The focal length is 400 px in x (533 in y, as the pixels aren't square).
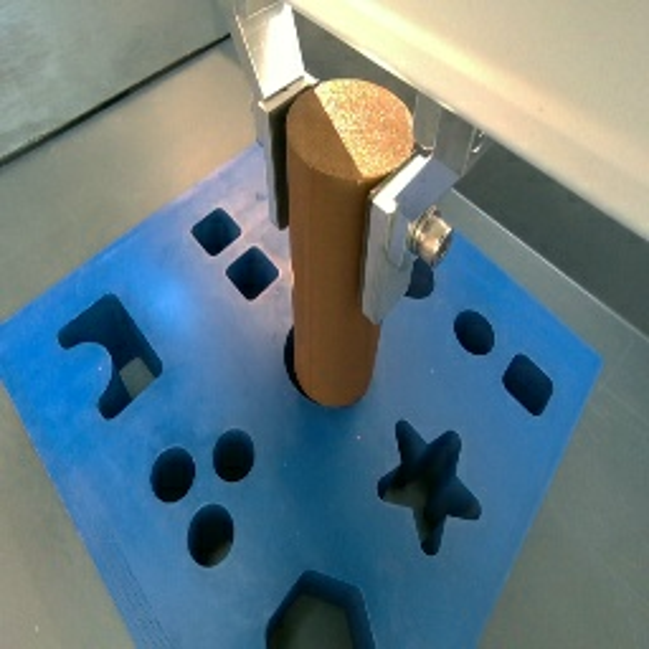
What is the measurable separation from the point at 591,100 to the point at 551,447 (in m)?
0.163

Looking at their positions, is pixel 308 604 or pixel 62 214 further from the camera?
pixel 62 214

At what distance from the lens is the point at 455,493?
18.3 cm

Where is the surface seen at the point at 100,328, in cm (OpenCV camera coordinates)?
(-11.8, 0.2, 21.3)

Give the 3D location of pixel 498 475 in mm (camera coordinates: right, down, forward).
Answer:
(83, 52, 181)

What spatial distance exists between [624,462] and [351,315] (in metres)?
0.213

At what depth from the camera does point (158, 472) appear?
174 millimetres

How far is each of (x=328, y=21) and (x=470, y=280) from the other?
0.545ft

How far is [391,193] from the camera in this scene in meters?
0.108

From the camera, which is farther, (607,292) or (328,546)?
(607,292)

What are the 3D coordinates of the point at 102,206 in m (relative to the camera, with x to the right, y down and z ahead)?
(-0.165, -0.068, 0.301)

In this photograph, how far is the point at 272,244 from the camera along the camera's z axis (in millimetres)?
231

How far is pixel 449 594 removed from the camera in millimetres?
158

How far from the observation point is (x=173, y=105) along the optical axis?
14.26 inches

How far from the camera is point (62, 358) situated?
189 mm

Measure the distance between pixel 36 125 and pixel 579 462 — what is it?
0.443 m

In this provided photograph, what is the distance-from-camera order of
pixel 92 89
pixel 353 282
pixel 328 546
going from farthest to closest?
pixel 92 89 > pixel 328 546 > pixel 353 282

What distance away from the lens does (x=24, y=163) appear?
1.035ft

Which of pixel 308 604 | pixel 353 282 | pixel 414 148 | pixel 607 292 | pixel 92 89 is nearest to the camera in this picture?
pixel 414 148

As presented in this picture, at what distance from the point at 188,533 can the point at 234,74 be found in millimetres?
342

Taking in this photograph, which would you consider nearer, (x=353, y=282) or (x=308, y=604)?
(x=353, y=282)

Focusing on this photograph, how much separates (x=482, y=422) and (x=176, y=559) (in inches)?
5.72

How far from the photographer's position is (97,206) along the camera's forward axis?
0.987ft
